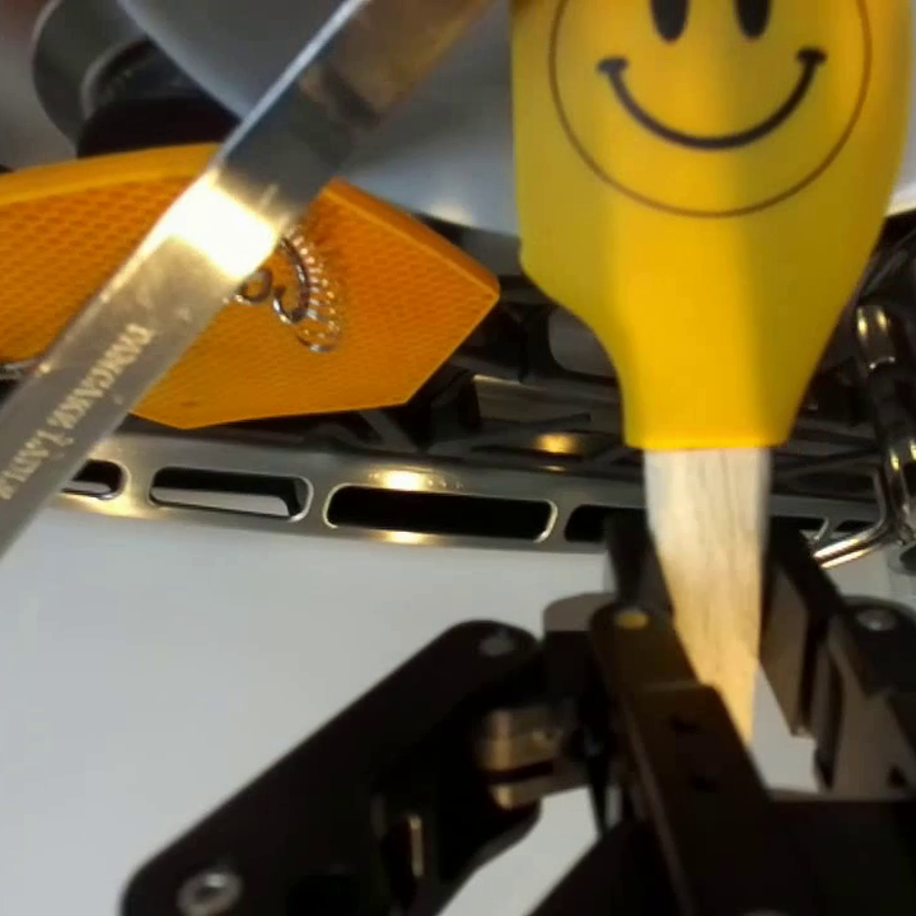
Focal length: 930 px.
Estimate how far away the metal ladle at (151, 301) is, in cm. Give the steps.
Real size ≈ 1.7 cm
Edges: (116, 271), (195, 339)
Apparent size = √((195 − 116)² + (339 − 271)²) = 104 px
Depth = focal length × real size / apparent size = 930 × 1.7 / 104 = 15.2 cm
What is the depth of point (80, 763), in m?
0.436
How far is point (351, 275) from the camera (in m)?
0.293
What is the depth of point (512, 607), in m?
0.574
